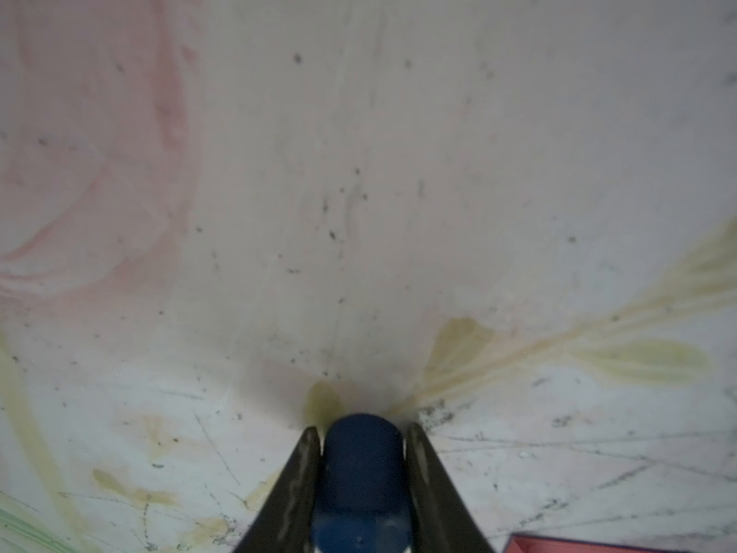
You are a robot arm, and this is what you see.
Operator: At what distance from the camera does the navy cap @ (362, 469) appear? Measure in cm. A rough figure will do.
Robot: The navy cap @ (362, 469) sits about 8 centimetres away.
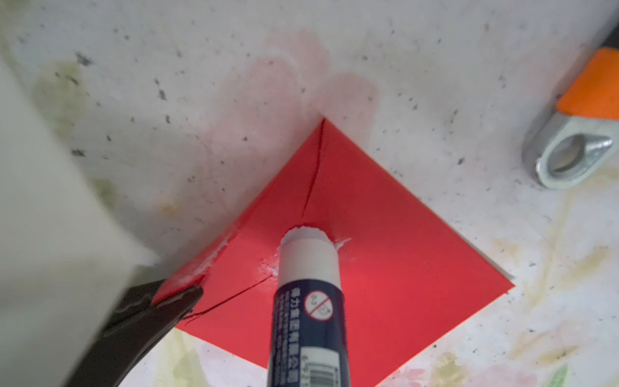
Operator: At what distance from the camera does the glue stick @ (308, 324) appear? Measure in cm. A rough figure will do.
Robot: The glue stick @ (308, 324) sits about 9 centimetres away.
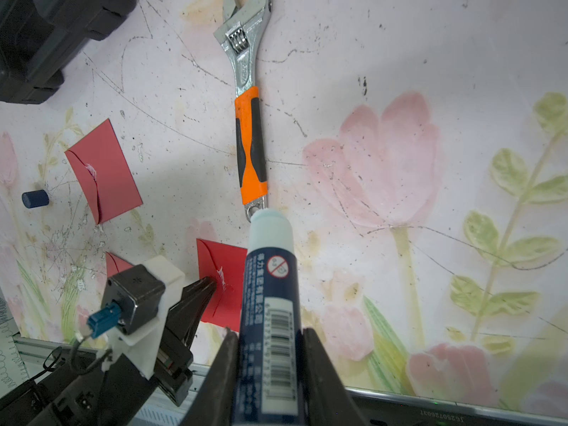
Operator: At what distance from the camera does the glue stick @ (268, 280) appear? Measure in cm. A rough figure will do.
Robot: The glue stick @ (268, 280) sits about 9 centimetres away.
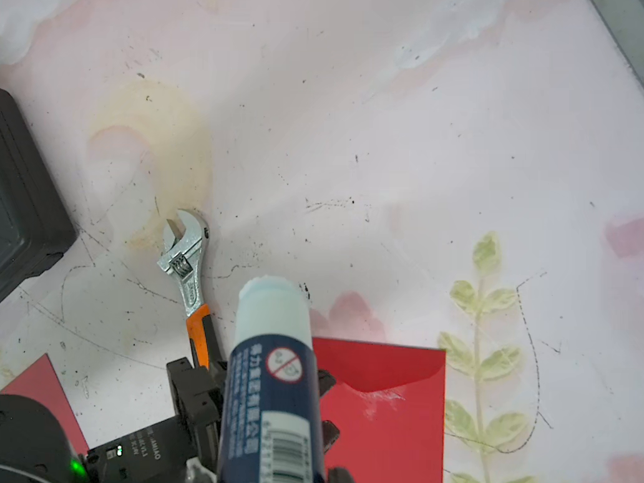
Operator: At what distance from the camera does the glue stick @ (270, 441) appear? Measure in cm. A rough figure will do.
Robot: The glue stick @ (270, 441) sits about 9 centimetres away.
